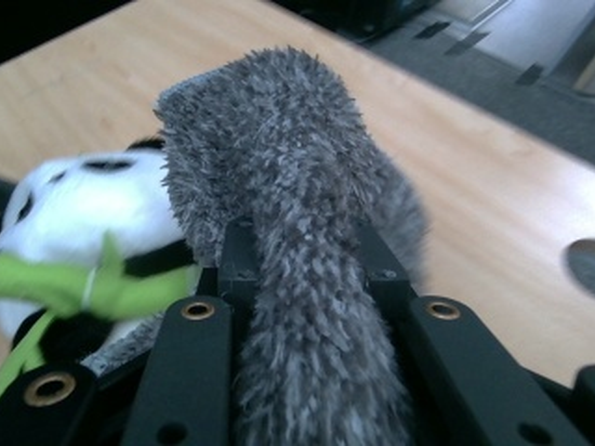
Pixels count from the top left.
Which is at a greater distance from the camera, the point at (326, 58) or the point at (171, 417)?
point at (326, 58)
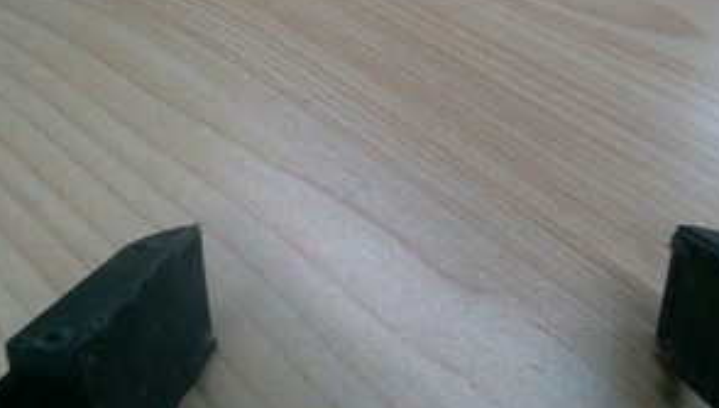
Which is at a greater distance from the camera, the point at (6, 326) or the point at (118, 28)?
point at (118, 28)
